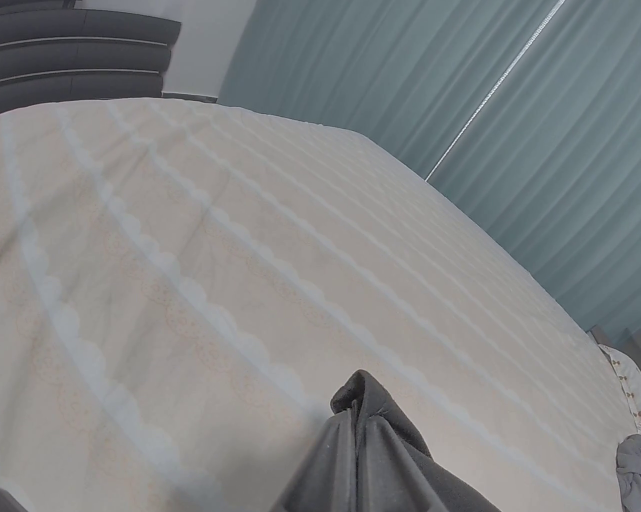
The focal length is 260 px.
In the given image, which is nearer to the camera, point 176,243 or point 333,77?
point 176,243

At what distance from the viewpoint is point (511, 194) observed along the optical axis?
3.507 ft

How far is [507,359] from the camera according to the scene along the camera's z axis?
280 mm

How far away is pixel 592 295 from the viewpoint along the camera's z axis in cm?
93.0

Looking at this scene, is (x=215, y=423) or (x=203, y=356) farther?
(x=203, y=356)

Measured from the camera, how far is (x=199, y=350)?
0.14 meters

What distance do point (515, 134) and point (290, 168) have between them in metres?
1.21

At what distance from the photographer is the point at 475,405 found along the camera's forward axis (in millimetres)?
194

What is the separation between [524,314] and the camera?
45.0 centimetres

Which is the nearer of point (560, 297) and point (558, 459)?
point (558, 459)

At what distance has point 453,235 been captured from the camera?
1.933ft

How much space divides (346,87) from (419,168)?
0.62 metres

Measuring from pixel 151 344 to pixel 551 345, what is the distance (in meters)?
0.68

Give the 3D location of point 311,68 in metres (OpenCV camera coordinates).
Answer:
(-0.080, -1.136, 1.405)

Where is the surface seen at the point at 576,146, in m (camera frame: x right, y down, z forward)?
(1.168, -0.565, 0.823)

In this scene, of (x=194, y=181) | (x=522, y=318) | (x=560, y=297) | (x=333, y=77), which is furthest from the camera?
(x=333, y=77)

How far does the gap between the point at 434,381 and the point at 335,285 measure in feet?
0.42

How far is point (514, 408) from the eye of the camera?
8.33 inches

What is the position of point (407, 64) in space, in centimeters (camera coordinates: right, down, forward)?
(41.3, -100.9, 113.6)

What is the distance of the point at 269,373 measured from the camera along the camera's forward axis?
14.8 centimetres

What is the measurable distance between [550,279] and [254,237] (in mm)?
1523

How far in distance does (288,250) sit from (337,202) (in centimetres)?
16.8

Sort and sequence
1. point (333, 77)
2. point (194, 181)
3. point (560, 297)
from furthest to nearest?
point (333, 77)
point (560, 297)
point (194, 181)
